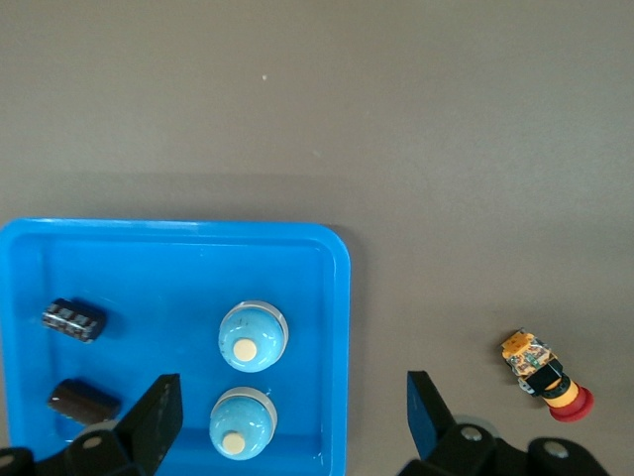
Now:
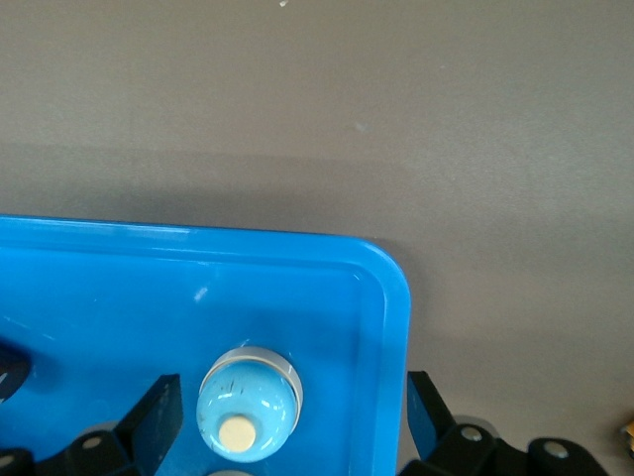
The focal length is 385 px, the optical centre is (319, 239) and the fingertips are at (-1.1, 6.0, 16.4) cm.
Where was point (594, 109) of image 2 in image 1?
[465, 136]
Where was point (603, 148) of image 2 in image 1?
[472, 160]
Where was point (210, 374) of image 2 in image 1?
[227, 317]
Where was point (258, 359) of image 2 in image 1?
[257, 306]
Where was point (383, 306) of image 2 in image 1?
[333, 268]
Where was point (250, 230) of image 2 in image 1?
[247, 221]
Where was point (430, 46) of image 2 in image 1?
[359, 100]
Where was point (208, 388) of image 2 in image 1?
[225, 325]
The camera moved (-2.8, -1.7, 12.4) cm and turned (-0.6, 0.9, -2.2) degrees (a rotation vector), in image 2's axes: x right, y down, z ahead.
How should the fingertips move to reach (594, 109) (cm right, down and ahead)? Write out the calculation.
Match in image 1: (465, 136)
Lens distortion: small
Without the rotation = (465, 136) rotated by (0.6, -0.9, 2.2) degrees = (462, 138)
Shift in x = 462 - 594 = -132 px
Pixels from centre = 462 - 319 = 143 px
Depth = (focal length * move right - pixels from centre * move ahead) / shift = (385 * (-2.8) - 143 * 12.4) / (-132) = (-1078 - 1773.2) / (-132) = -2851.2 / (-132) = 21.6 cm
Right of the camera ≈ 15.7 cm
Down from the camera ≈ -7.4 cm
Offset = (right, down, depth) - fingertips = (15.7, -7.4, 21.6) - (-1.1, 6.0, 16.4) = (16.8, -13.4, 5.2) cm
Would the fingertips close on that exact spot? no
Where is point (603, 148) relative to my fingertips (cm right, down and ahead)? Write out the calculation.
Match in image 1: (472, 160)
Lens distortion: small
Without the rotation = (472, 160) rotated by (0.6, -0.9, 2.2) degrees = (468, 162)
Shift in x = 468 - 603 = -135 px
Pixels from centre = 468 - 319 = 149 px
Depth = (focal length * move right - pixels from centre * move ahead) / shift = (385 * (-2.8) - 149 * 12.4) / (-135) = (-1078 - 1847.6) / (-135) = -2925.6 / (-135) = 21.7 cm
Right of the camera ≈ 16.3 cm
Down from the camera ≈ -5.2 cm
Offset = (right, down, depth) - fingertips = (16.3, -5.2, 21.7) - (-1.1, 6.0, 16.4) = (17.4, -11.2, 5.3) cm
Would the fingertips close on that exact spot? no
